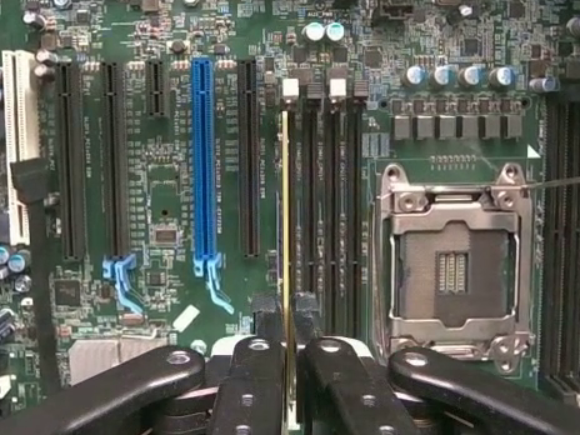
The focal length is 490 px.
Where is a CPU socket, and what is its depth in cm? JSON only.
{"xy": [450, 269], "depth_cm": 23.4}
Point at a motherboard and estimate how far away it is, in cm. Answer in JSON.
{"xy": [418, 135], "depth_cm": 22.6}
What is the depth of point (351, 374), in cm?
9.6
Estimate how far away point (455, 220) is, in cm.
23.1
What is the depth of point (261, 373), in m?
0.096
